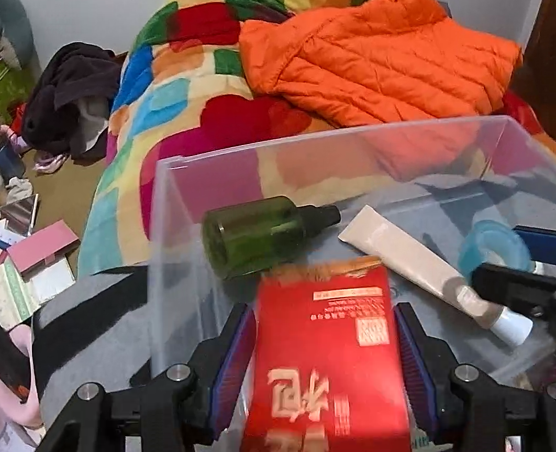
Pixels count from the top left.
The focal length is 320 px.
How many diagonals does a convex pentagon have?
A convex pentagon has five diagonals.
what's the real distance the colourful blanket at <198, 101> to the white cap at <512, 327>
50.8 cm
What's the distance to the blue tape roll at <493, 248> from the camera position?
About 13.4 cm from the camera.
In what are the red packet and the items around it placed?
A clear, open-topped plastic bin.
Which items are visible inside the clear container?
A green bottle, a white tube-like item, a red packet and a light blue round object.
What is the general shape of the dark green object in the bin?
Roughly cylindrical, with a narrower neck.
